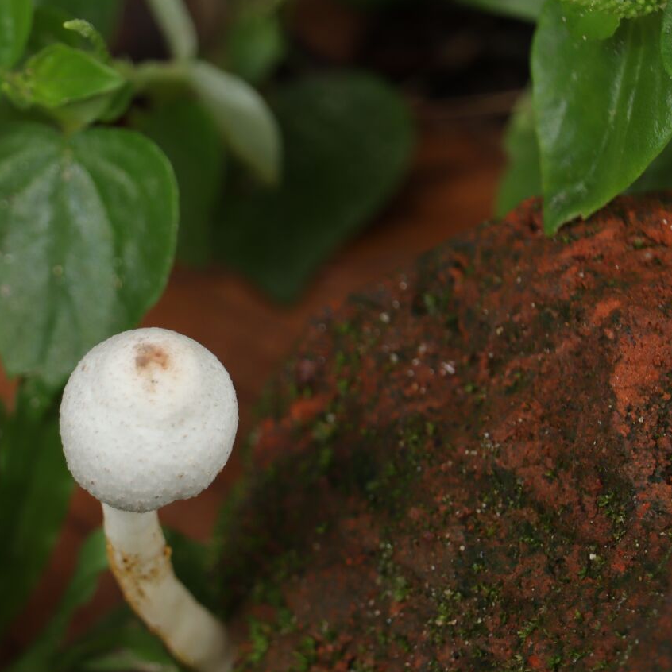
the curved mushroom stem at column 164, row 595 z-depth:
19.8 centimeters
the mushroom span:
3.5 centimeters
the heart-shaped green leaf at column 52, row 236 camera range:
21.5 centimeters
